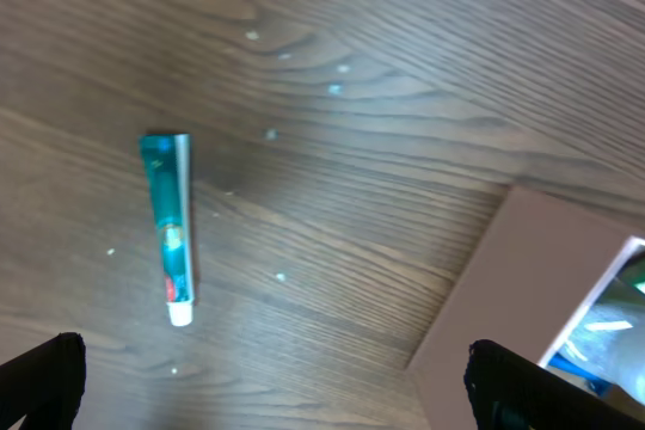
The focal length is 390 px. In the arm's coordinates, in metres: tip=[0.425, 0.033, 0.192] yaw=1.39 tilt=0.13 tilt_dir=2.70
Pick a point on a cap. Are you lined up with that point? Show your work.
Cap: pixel (180, 309)
Spot straight below the gripper: (270, 173)
Gap right in the image ≈ -0.071 m
Gap up in the image ≈ -0.110 m
Image right, in the arm's axes = (cos(yaw), sin(yaw)) = (cos(1.39), sin(1.39)) = (0.180, 0.984)
Image up, in the arm's axes = (-sin(yaw), cos(yaw)) = (-0.984, 0.180)
Move = gap right × image right + gap up × image up = -0.071 × (0.180, 0.984) + (-0.110) × (-0.984, 0.180) = (0.095, -0.090) m
Goal = tip + move = (0.425, 0.033) + (0.095, -0.090) = (0.520, -0.057) m
Length of the move = √(0.095² + (-0.090)²) = 0.131 m
Lined up (within 0.02 m)? 0.131 ≥ 0.02, so no
